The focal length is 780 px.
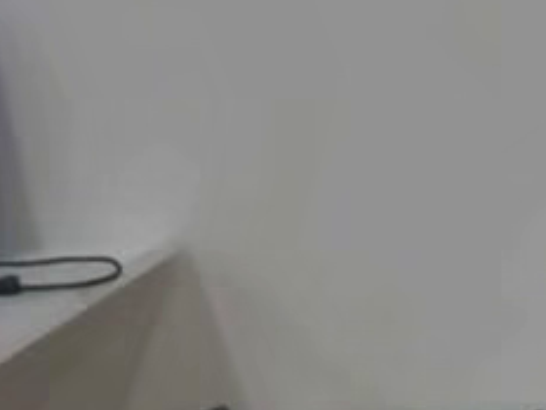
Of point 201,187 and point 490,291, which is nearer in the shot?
point 490,291

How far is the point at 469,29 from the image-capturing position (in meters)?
0.661

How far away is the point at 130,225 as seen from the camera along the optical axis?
777mm

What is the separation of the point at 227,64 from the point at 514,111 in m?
0.265

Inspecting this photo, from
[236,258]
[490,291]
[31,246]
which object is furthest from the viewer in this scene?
[31,246]

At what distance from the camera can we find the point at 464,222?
68.2 cm

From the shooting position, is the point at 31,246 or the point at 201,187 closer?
the point at 201,187

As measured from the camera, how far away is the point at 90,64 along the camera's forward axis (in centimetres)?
76.9

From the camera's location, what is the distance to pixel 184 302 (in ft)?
2.532

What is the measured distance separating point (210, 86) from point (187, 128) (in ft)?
0.152

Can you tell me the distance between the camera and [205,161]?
74.7cm

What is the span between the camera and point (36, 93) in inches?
31.08

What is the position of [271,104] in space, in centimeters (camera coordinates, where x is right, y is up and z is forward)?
(0.1, 9.1, 72.1)

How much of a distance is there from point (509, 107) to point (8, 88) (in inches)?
19.10

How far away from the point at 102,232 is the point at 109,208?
25 millimetres

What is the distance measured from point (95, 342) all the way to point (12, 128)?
0.229 metres

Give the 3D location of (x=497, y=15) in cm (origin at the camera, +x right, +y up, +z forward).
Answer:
(19.3, 16.2, 65.3)

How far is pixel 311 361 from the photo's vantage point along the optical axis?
0.740 metres

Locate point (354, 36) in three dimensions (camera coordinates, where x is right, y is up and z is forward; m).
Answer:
(0.074, 0.149, 0.692)

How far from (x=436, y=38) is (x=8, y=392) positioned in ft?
1.870

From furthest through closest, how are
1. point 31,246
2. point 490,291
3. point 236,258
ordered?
point 31,246 → point 236,258 → point 490,291

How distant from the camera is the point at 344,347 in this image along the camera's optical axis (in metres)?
0.729
